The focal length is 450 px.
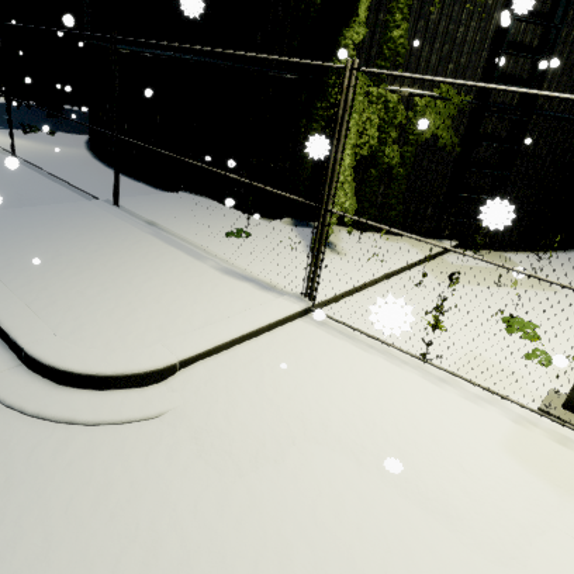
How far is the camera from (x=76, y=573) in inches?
111

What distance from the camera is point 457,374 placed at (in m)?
5.17

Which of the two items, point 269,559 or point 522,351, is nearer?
point 269,559

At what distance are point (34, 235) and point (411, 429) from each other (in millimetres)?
6078

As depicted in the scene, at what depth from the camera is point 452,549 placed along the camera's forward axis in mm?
3361

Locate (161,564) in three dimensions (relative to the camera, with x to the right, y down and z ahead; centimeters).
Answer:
(-83, 183, 294)

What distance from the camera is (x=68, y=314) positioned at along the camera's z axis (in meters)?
5.00

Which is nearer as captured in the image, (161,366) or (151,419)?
(151,419)

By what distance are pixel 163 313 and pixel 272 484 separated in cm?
252

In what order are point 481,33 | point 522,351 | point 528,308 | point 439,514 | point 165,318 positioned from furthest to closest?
1. point 481,33
2. point 528,308
3. point 522,351
4. point 165,318
5. point 439,514

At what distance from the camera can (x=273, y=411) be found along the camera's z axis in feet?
14.2

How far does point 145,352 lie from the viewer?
14.8 feet

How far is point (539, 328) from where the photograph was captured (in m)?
6.32

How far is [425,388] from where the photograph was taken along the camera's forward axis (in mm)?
4973

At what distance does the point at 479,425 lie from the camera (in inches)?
178

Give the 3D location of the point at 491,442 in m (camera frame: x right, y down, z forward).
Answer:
(1.96, 1.50, 4.33)

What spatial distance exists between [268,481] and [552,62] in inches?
322

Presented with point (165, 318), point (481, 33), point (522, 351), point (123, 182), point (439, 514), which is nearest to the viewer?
point (439, 514)

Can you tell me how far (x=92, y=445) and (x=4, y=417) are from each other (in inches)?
33.5

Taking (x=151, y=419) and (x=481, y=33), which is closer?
(x=151, y=419)

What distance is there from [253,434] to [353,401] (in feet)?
3.76

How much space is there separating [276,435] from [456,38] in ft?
25.4

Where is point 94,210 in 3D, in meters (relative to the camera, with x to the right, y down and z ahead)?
(-3.58, -1.42, 8.36)
